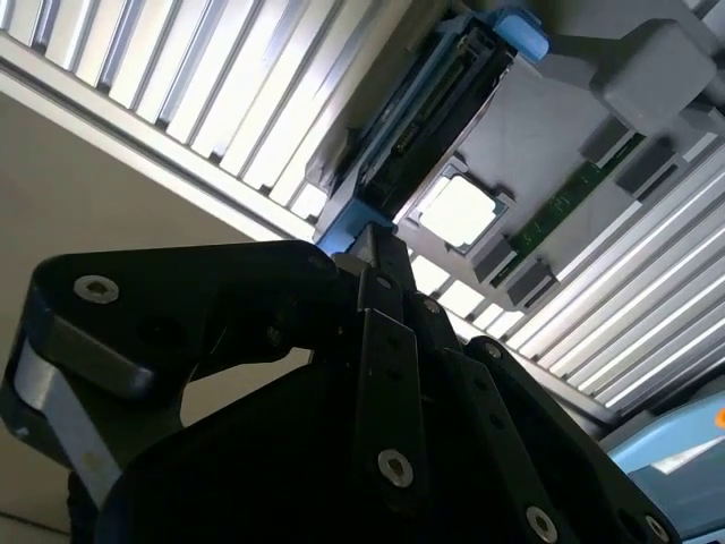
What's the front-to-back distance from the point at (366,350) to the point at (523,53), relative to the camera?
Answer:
4.1 cm.
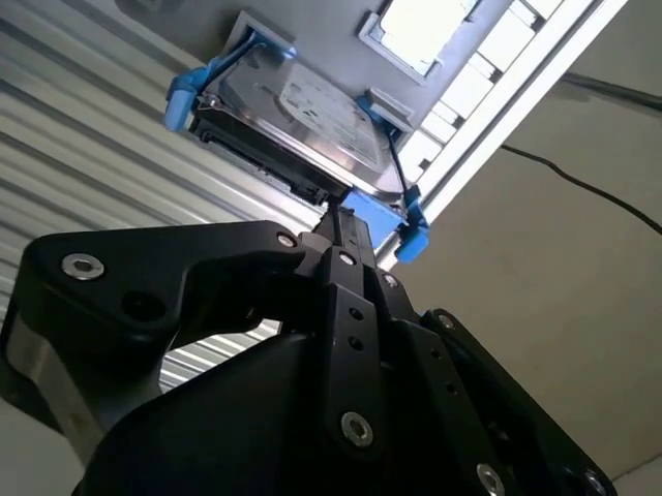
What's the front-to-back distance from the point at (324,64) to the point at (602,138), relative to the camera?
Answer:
87.1 cm.
